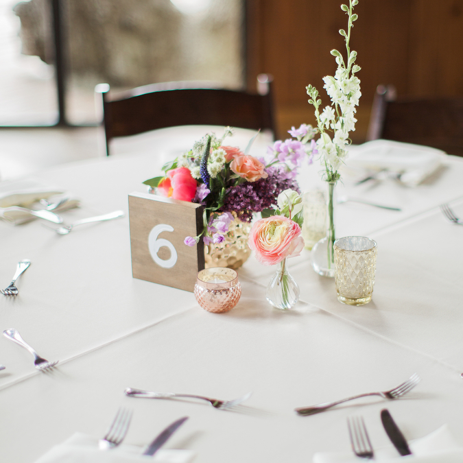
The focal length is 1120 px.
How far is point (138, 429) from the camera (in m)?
1.36
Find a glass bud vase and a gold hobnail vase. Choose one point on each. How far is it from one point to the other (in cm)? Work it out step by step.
Glass bud vase: at (326, 243), depth ≈ 173.4 cm
Gold hobnail vase: at (230, 247), depth ≈ 172.1 cm
Difference across the image ≈ 14.9 cm
Depth difference = 173.4 - 172.1 = 1.3 cm
Distance = √(difference across the image² + depth difference²) = √(14.9² + 1.3²) = 15.0 cm
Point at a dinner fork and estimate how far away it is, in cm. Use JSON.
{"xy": [190, 396], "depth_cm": 141.2}
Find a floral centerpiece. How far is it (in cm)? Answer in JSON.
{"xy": [337, 127], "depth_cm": 159.9}
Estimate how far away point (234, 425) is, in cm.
137.1
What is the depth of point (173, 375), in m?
1.47
